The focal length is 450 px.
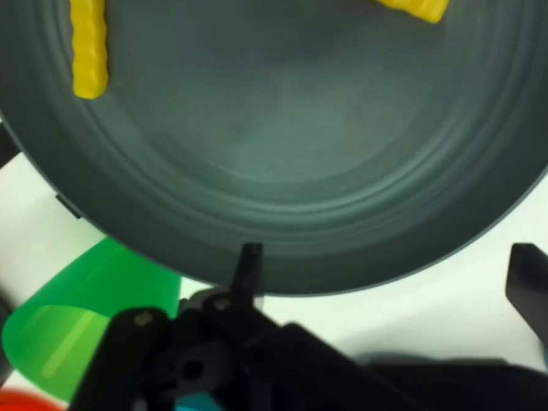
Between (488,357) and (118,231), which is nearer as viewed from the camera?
(118,231)

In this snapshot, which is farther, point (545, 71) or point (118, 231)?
point (118, 231)

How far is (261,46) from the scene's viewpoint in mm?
209

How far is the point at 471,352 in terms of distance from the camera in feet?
0.98

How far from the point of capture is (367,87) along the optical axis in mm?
211

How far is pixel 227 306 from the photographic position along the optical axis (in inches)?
4.55

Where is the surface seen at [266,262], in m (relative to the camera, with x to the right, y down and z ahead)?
(-0.004, 0.032, 0.251)

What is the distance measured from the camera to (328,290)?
0.23 m

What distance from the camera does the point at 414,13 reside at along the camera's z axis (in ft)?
0.59

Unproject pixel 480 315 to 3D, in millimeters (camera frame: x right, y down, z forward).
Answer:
(131, 70, 281)

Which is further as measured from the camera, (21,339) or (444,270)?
(444,270)

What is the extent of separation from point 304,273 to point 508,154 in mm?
116

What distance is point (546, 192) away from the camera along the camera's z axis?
0.761ft

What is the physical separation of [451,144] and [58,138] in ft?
0.63

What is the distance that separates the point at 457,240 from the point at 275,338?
139 mm

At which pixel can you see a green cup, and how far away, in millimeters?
(140, 273), 245 millimeters

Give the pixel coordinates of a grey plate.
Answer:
[282, 132]

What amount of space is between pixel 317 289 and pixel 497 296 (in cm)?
11.9

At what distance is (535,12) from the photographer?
7.07 inches
